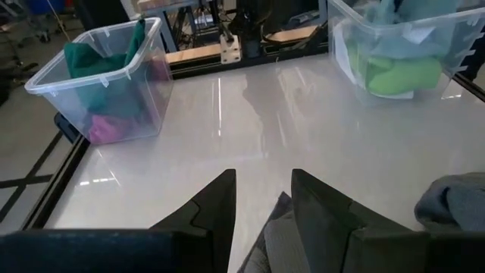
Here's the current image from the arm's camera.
- If the robot grabbed at the view's centre and missed the white tag at (417, 34), on which side of the white tag at (417, 34) did that attempt land, left or right?
= left
- Of the two sideways gaps around the grey cloth at (450, 205), is the gap to the left border the smaller one?
= no
